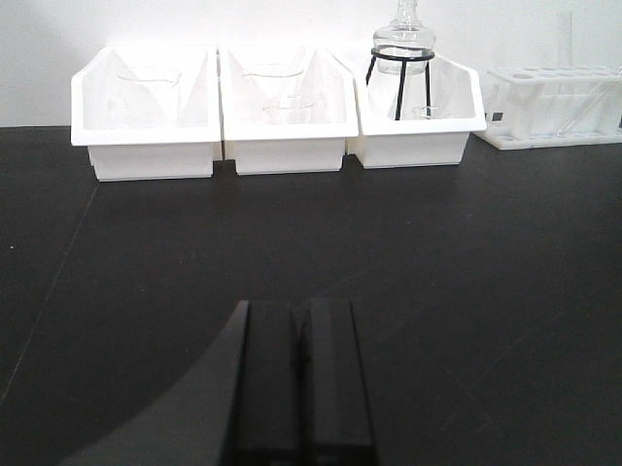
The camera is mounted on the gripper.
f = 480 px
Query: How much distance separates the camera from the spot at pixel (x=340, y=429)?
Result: 0.074 meters
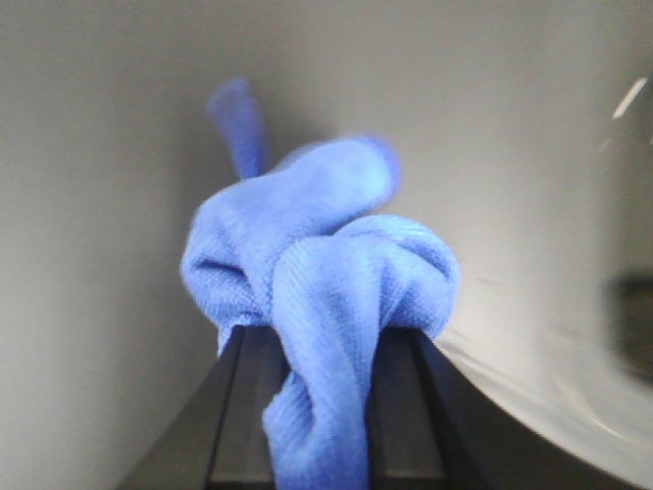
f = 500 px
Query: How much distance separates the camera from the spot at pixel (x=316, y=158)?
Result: 0.139 meters
